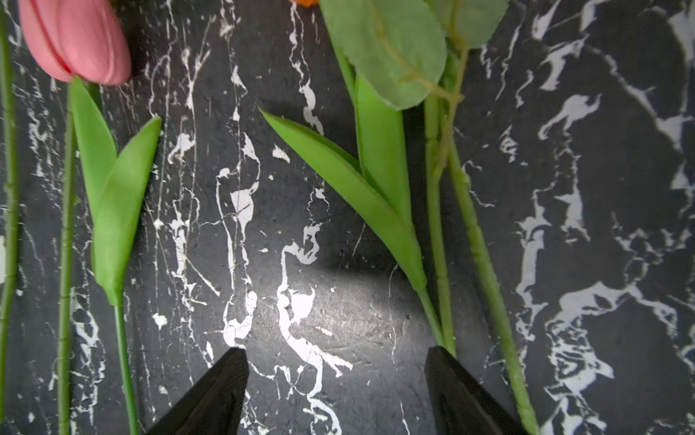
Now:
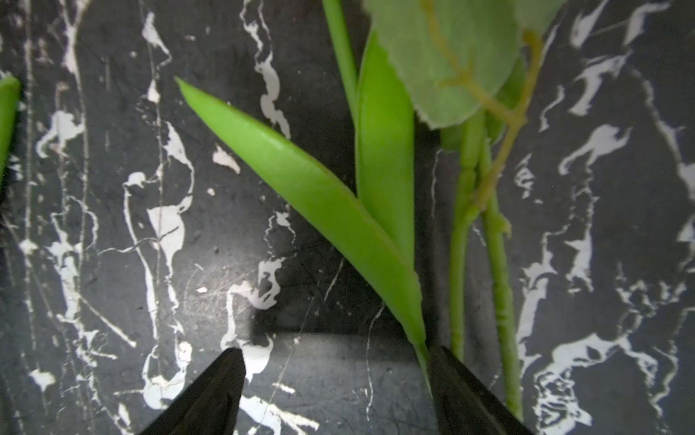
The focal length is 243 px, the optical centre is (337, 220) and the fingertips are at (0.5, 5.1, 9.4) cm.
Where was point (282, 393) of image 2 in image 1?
[323, 335]
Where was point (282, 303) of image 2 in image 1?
[321, 258]
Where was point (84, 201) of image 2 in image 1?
[192, 190]
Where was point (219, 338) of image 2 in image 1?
[276, 288]
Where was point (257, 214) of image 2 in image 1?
[302, 191]
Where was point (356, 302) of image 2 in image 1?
[377, 256]
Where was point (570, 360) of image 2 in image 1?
[579, 308]
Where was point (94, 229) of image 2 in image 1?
[197, 209]
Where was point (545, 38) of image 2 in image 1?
[508, 38]
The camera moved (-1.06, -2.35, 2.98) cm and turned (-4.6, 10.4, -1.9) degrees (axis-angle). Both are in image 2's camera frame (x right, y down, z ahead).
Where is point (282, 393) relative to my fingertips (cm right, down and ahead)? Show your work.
In image 1: (323, 335)
Lens distortion: small
With the camera's turn undone = (323, 335) rotated by (4.6, -10.4, 1.9) degrees = (276, 314)
Disparity in y = 314 - 393 = -79 px
Pixels from centre = 314 - 220 = 94 px
Depth = (focal length * move down - pixels from centre * move ahead) / disparity = (243 * (-2.35) - 94 * 2.98) / (-79) = (-571.05 - 280.12) / (-79) = -851.17 / (-79) = 10.8 cm
Right of the camera ~ -2.4 cm
Down from the camera ~ 7.2 cm
From the fingertips = (right, down, depth) - fingertips = (-2.4, 7.2, 10.8) - (0.5, 5.1, 9.4) = (-2.9, 2.1, 1.4) cm
Would closing now pinch that exact spot? no
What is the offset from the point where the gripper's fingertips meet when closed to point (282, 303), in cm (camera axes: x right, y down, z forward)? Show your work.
In image 1: (321, 258)
Lens distortion: small
With the camera's turn undone = (321, 258) rotated by (4.6, -10.4, 1.9) degrees = (275, 238)
Disparity in y = 238 - 303 = -65 px
Pixels from centre = 238 - 220 = 18 px
Depth = (focal length * move down - pixels from centre * move ahead) / disparity = (243 * (-2.35) - 18 * 2.98) / (-65) = (-571.05 - 53.64) / (-65) = -624.69 / (-65) = 9.6 cm
Right of the camera ~ -2.1 cm
Down from the camera ~ 3.1 cm
From the fingertips = (right, down, depth) - fingertips = (-2.1, 3.1, 9.6) - (0.5, 5.1, 9.4) = (-2.6, -2.0, 0.2) cm
Would closing now pinch that exact spot? maybe
